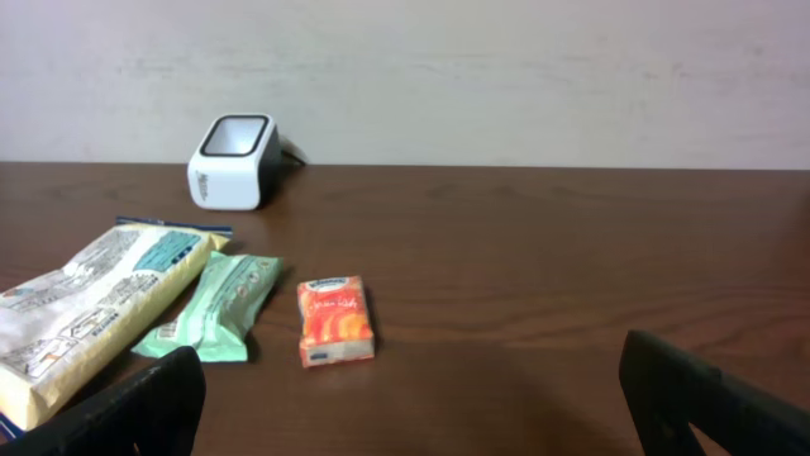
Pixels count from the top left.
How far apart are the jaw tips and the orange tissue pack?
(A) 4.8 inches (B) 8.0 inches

(B)

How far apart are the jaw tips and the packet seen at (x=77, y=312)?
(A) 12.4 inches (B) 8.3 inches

(A)

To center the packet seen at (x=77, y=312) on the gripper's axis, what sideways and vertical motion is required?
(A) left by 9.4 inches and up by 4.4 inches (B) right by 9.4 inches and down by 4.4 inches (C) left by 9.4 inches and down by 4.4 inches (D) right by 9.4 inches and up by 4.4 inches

(C)

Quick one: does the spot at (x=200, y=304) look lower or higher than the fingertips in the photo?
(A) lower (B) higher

(B)

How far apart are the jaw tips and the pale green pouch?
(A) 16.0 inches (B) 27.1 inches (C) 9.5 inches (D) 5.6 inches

(C)

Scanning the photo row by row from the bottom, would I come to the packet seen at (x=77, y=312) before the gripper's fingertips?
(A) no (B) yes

(A)

